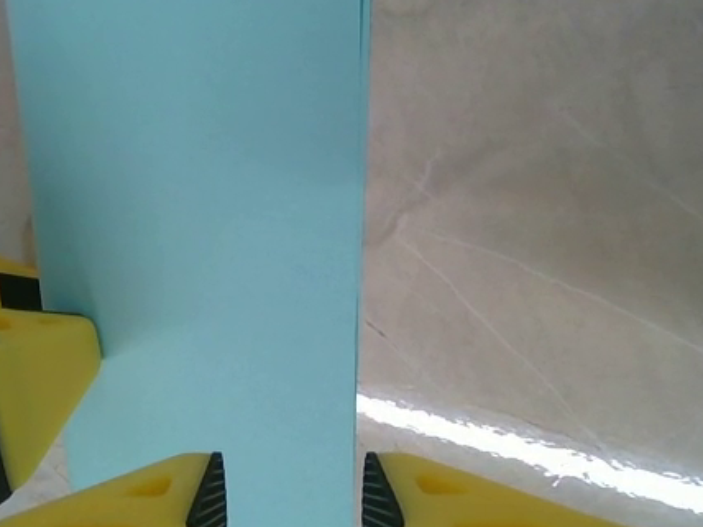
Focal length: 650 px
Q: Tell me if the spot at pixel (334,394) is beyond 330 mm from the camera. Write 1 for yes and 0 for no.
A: 0
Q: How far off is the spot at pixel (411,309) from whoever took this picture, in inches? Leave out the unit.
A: 5.3
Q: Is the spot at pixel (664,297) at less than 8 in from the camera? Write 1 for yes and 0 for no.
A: 1
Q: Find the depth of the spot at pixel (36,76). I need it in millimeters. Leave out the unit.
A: 152
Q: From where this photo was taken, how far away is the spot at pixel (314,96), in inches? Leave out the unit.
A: 5.1
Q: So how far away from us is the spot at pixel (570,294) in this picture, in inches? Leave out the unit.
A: 4.7
